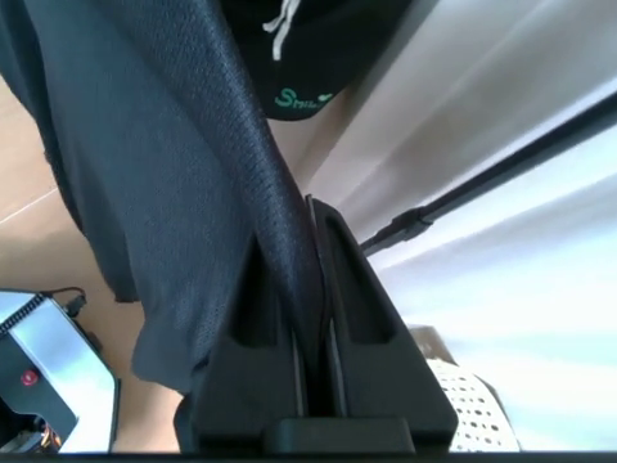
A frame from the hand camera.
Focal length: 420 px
How far are the surface at <75, 422> and the surface at <122, 430> from each other?
A. 25.9 cm B. 37.0 cm
Answer: A.
Kindly provide the distance between the surface at <104, 381> and the surface at <544, 242>.
A. 84.3 cm B. 161.3 cm
Answer: A.
Tell me which of the surface at <104, 381> and the surface at <122, 430> sits nearer to the lens.
A. the surface at <104, 381> B. the surface at <122, 430>
Answer: A.
I want the one farther from the camera, the surface at <75, 422> or the surface at <26, 188>.
A. the surface at <26, 188> B. the surface at <75, 422>
Answer: A.
how far away is the surface at <3, 279> from the camera in this shot
A. 94.8 cm B. 693.8 cm C. 184.0 cm D. 357.3 cm
Answer: A.
How far apart, point to point, are the surface at <26, 188> and the surface at <3, 279>?
A. 24.5 cm B. 40.6 cm C. 67.2 cm
Answer: A.
For this image, determine the depth of the surface at <575, 25>.
A. 104.6 cm B. 70.0 cm C. 156.4 cm D. 46.8 cm
Answer: D.
